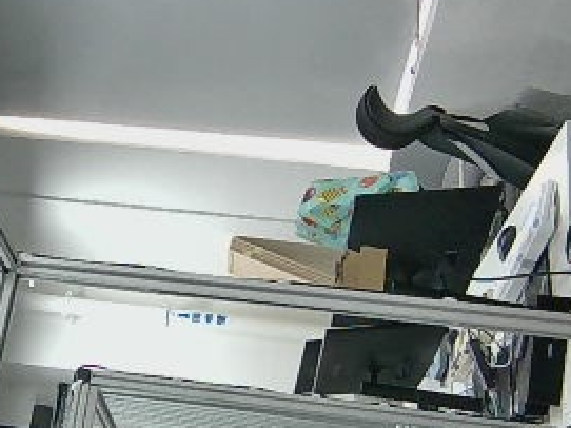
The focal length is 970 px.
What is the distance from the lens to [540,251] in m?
2.313

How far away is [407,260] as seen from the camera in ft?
7.689

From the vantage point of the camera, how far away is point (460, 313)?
1453mm

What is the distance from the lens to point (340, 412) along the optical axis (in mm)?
2013

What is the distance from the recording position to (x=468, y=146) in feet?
9.160

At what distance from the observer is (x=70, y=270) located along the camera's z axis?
1.454m

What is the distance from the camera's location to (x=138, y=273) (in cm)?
146.7

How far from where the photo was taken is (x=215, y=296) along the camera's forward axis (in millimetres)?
1452

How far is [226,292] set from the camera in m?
1.450
